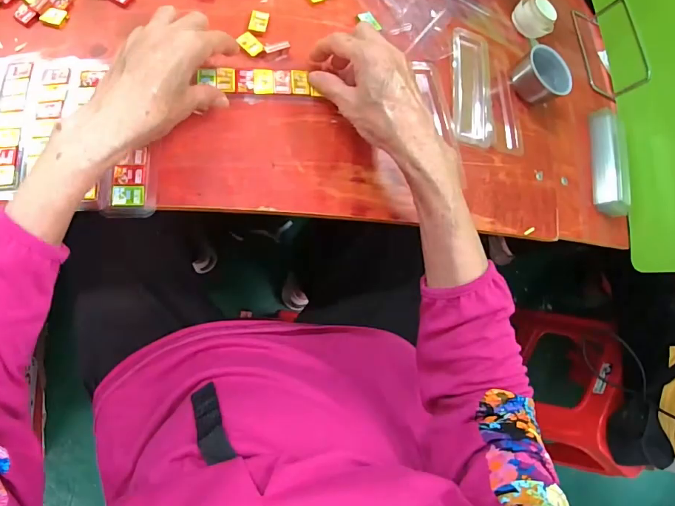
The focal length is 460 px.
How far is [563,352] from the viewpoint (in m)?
1.154

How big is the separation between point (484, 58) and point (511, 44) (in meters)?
0.071

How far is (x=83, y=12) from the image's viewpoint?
1.145 ft

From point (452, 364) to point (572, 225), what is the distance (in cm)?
25.5

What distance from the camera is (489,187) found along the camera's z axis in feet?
1.499

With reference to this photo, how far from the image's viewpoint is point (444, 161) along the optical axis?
0.339m

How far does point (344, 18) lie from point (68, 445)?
0.983 meters

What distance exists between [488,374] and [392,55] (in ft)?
0.891

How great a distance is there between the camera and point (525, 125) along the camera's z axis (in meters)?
0.481

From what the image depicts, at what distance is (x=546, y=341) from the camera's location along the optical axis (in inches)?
46.37

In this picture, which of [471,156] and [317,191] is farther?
[471,156]

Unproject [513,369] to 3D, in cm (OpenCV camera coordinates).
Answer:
(15.5, 9.6, 36.6)

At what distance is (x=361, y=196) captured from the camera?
407mm

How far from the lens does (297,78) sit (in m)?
0.395

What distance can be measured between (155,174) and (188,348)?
0.182 metres

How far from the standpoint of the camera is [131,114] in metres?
0.256

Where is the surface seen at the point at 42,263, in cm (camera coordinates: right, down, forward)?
(-18.1, 0.3, 23.9)

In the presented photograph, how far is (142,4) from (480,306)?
16.40 inches

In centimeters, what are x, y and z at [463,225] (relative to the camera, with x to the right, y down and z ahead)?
(10.0, -2.3, 35.2)
